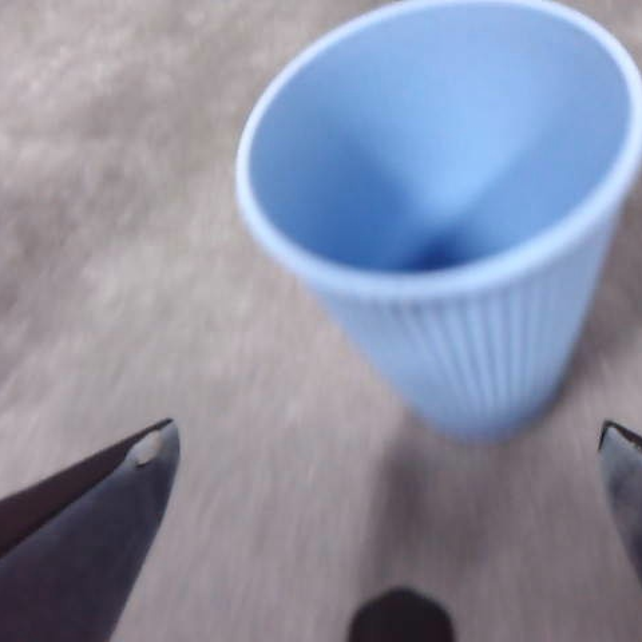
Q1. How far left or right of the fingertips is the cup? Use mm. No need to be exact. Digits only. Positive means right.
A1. 14

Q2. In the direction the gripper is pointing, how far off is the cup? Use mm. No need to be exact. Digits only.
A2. 61

